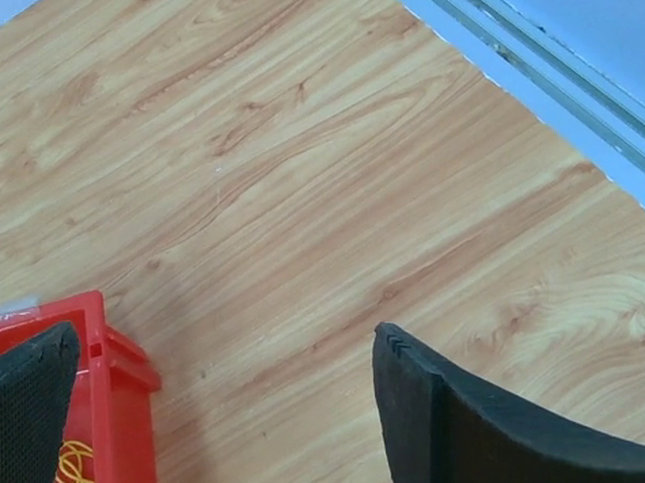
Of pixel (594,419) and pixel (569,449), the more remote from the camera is pixel (594,419).
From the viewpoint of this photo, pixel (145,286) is 38.6 cm away.
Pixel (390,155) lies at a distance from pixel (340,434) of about 18.5 cm.
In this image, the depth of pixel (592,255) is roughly 34.9 cm.
